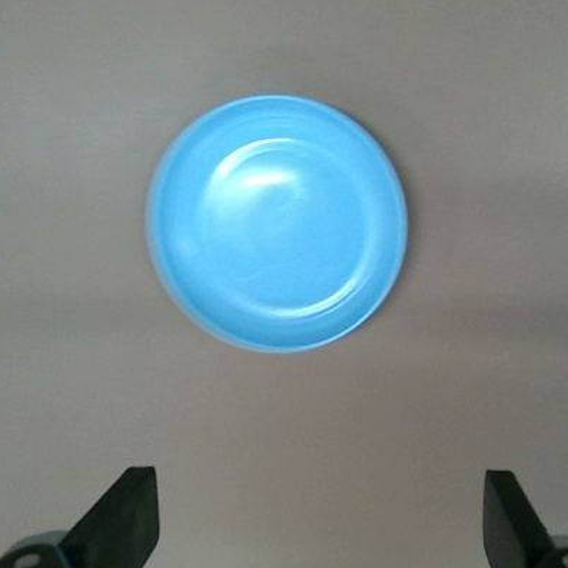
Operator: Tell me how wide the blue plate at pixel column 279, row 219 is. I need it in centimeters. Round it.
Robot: 20
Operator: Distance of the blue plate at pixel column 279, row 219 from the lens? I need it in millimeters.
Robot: 449
